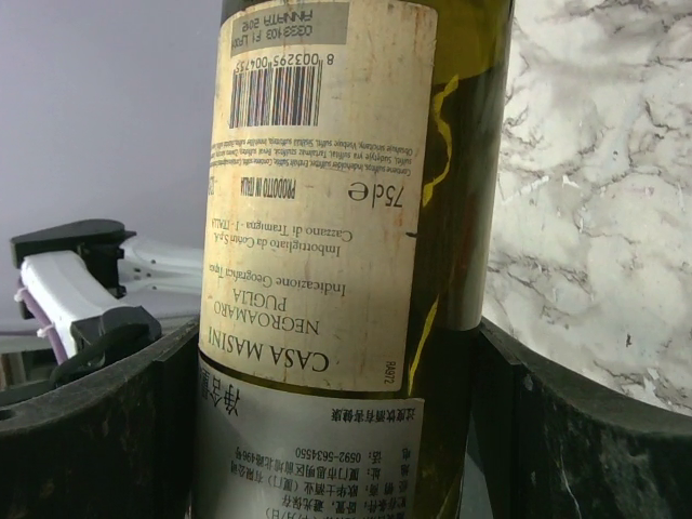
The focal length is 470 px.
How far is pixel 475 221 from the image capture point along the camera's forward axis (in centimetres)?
10.4

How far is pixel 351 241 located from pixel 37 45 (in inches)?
28.58

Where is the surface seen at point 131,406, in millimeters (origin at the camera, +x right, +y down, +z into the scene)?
(-39, 27, 86)

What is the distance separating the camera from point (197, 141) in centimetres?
76.0

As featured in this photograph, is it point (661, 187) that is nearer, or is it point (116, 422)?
point (116, 422)

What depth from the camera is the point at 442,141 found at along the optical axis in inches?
3.76

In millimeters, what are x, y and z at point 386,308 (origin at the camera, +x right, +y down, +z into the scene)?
(8, 10, 94)

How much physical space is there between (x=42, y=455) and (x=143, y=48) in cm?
73.4

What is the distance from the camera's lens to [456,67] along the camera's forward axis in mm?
95

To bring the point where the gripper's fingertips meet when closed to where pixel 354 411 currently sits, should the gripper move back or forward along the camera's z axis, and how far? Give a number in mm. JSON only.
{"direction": "back", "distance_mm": 54}

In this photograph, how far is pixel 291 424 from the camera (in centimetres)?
9.6

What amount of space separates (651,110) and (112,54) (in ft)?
2.177

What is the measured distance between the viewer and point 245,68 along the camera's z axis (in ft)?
0.323

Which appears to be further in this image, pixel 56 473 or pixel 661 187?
pixel 661 187

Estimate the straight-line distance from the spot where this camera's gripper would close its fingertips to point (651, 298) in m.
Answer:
0.266

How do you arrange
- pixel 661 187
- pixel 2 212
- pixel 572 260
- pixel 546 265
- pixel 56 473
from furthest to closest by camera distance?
pixel 2 212
pixel 546 265
pixel 572 260
pixel 661 187
pixel 56 473

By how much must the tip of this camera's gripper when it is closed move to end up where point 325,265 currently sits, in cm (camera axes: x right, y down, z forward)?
(-0.3, -1.9, -5.6)

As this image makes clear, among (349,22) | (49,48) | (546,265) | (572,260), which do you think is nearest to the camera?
(349,22)

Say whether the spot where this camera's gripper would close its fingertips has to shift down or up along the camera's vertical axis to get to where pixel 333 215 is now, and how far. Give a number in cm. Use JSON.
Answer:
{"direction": "up", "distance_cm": 2.8}

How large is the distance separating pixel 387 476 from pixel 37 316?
52.0cm

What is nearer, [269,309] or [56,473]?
[56,473]

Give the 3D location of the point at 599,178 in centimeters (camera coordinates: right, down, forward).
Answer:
(18.9, -6.0, 34.3)

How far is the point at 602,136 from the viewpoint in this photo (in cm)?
33.9

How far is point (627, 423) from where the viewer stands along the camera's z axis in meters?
0.061

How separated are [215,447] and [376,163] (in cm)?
7.1

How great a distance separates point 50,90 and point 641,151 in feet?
2.351

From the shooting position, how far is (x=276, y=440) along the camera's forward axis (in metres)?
0.097
